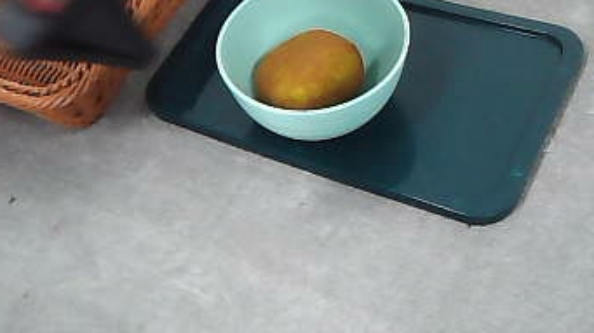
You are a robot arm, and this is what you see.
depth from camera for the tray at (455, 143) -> ~19.5 inches
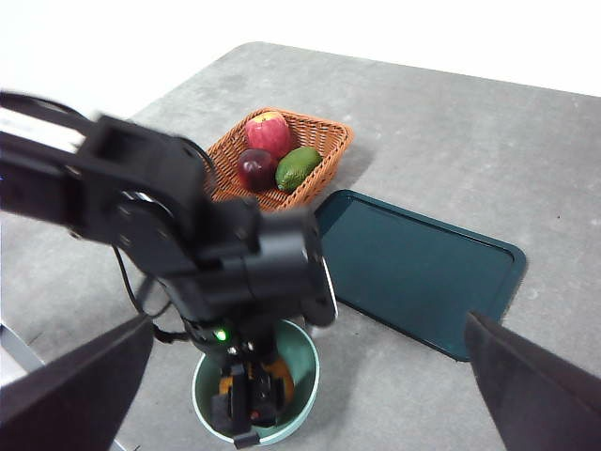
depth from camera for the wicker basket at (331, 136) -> ~25.2 inches
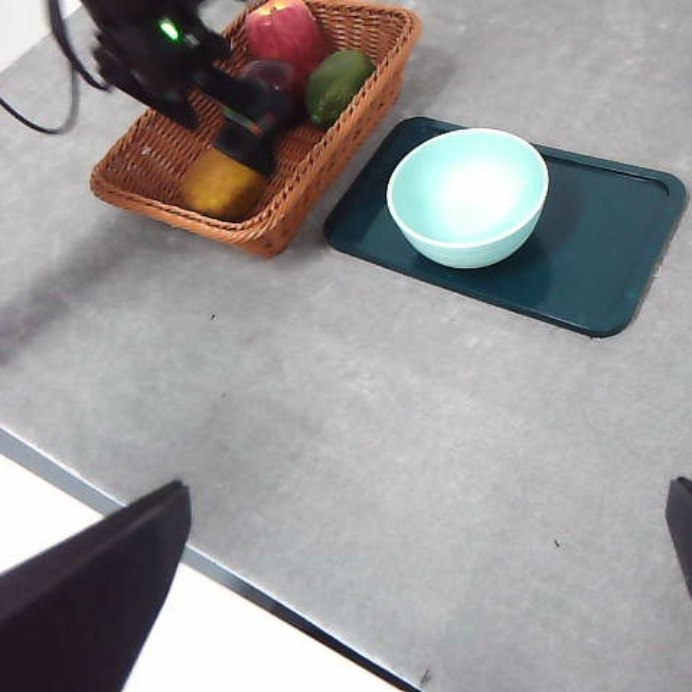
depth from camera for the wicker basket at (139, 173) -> ~22.8 inches
